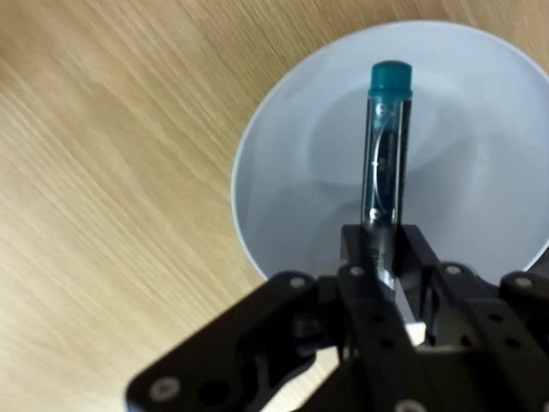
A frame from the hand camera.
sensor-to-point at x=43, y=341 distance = 358 mm
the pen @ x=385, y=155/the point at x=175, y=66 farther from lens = The point at x=175, y=66
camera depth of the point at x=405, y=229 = 160 mm
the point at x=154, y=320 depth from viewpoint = 342 mm
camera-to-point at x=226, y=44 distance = 236 mm
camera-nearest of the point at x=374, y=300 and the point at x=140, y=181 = The point at x=374, y=300
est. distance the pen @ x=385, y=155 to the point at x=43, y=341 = 336 mm
